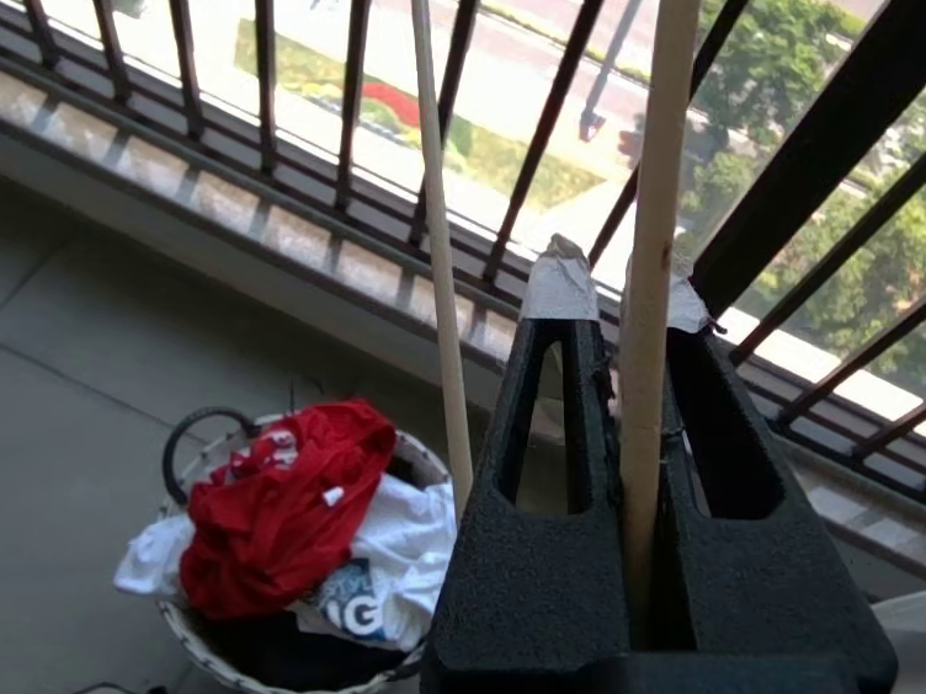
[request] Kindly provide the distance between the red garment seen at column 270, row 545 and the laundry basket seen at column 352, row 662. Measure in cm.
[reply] approximately 17.6 centimetres
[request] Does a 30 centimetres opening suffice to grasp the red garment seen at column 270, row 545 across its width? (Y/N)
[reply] Y
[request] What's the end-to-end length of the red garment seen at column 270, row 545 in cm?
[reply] approximately 29.4 centimetres
